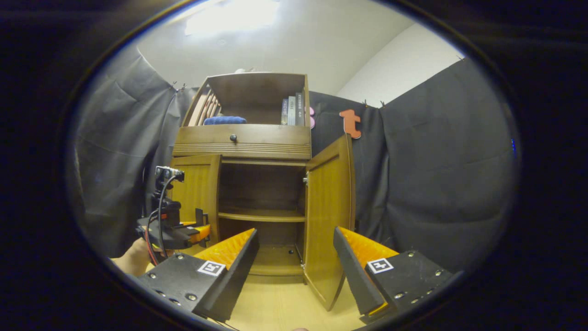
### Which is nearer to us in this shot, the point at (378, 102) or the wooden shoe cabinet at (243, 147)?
The wooden shoe cabinet at (243, 147).

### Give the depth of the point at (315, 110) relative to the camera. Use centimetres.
Roughly 106.6 centimetres.

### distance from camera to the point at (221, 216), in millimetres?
Roughly 452 millimetres.

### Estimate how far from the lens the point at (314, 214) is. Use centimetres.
Roughly 42.5 centimetres.

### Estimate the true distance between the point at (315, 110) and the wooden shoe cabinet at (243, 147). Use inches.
Roughly 30.9 inches.

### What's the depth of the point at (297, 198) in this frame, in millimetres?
Roughly 841 millimetres.

